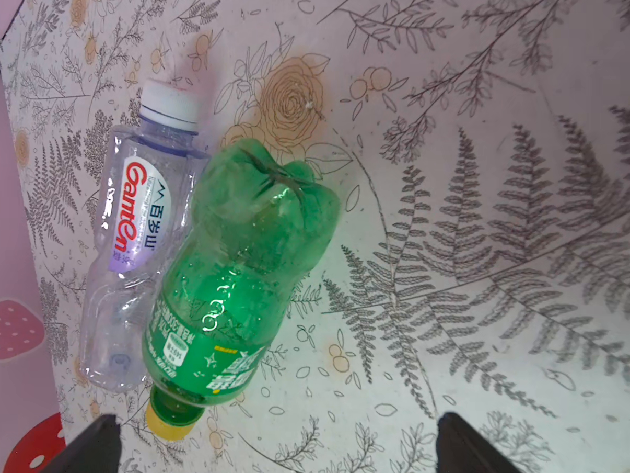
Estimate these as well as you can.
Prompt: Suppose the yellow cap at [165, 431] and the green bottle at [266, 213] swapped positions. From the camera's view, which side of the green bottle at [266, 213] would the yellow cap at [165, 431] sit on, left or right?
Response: Right

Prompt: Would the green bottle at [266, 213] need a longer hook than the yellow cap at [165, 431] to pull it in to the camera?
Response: No

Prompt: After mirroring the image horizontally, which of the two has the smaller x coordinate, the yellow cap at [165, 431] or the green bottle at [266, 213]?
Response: The green bottle

